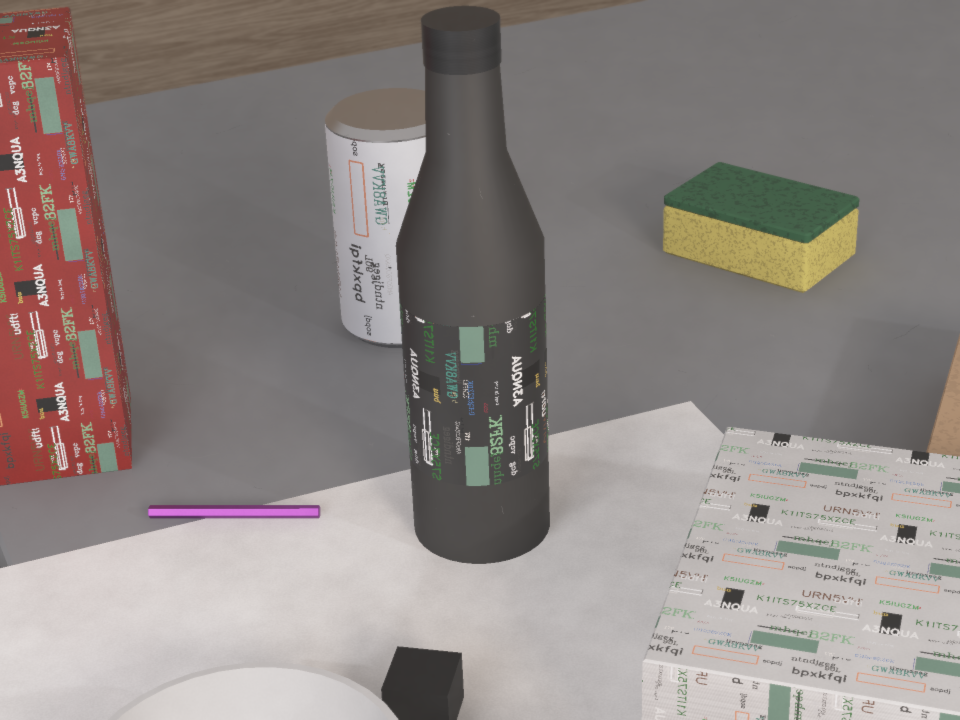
[INFO] camera depth of the surface at x=432, y=301 (centimeters): 69
[INFO] the sponge at x=760, y=226 camera depth (centimeters): 95
[INFO] the block at x=424, y=684 depth value (centimeters): 64
[INFO] the bottle at x=473, y=311 depth estimate (centimeters): 68
[INFO] 3D distance between the sponge at x=760, y=226 and the block at x=424, y=684 (centimeters): 40
[INFO] the surface at x=663, y=669 camera depth (centimeters): 59
[INFO] the surface at x=546, y=525-the surface at x=728, y=698 closer to camera: surface at x=728, y=698
[INFO] the surface at x=323, y=449 distance to camera (centimeters): 83
